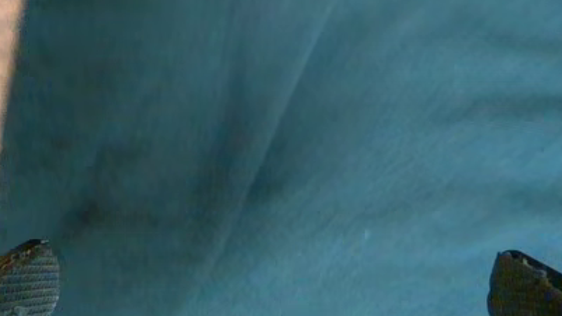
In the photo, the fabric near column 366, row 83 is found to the right of the gripper.
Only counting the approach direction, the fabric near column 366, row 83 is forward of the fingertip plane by 10.9 cm.
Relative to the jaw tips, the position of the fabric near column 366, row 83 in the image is higher.
